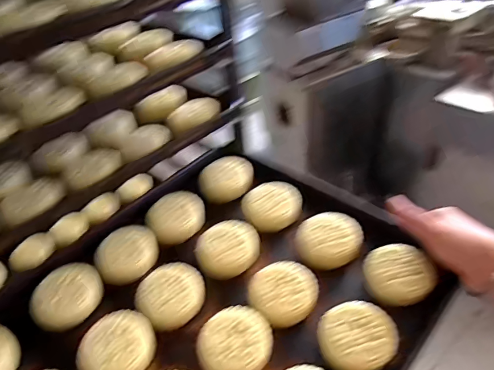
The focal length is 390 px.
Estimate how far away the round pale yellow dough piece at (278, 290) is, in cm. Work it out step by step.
Opposite edges: (247, 293), (319, 293)
Actual size ~ 8.2 cm
Size in pixels = 319 - 247 = 72 px
Depth = focal length * actual size / size in pixels = 390 * 8.2 / 72 = 44.4 cm
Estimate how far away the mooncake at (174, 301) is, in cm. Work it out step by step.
Opposite edges: (147, 318), (198, 271)
Actual size ~ 8.2 cm
Size in pixels = sqrt((198 - 147)**2 + (318 - 271)**2) = 69 px
Depth = focal length * actual size / size in pixels = 390 * 8.2 / 69 = 46.3 cm
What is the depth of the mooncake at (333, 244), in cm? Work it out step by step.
Opposite edges: (294, 240), (363, 240)
Actual size ~ 8.9 cm
Size in pixels = 363 - 294 = 69 px
Depth = focal length * actual size / size in pixels = 390 * 8.9 / 69 = 50.3 cm
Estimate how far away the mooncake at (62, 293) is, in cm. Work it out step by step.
Opposite edges: (30, 297), (102, 297)
Actual size ~ 8.6 cm
Size in pixels = 102 - 30 = 72 px
Depth = focal length * actual size / size in pixels = 390 * 8.6 / 72 = 46.6 cm
